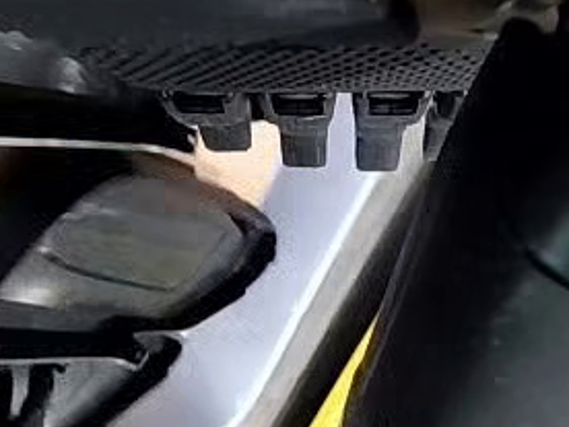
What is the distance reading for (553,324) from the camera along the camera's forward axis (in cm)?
4.9

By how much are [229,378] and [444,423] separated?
55.7 cm

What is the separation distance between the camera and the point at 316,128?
0.151 m

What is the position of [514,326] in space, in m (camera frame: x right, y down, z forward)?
(0.020, 0.010, 0.051)

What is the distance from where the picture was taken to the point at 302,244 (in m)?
0.546

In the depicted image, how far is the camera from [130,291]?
1.398 feet

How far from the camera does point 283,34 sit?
0.059 meters

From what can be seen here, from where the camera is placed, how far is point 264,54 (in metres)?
0.089

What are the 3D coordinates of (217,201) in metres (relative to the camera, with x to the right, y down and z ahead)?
(-0.044, -0.008, 0.432)

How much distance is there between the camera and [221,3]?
54 millimetres

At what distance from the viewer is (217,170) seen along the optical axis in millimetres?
453

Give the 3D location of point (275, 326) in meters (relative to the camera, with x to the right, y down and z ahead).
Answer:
(-0.007, 0.105, 0.580)

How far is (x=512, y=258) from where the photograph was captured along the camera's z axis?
0.049 metres

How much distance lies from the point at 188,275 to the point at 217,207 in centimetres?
6.4
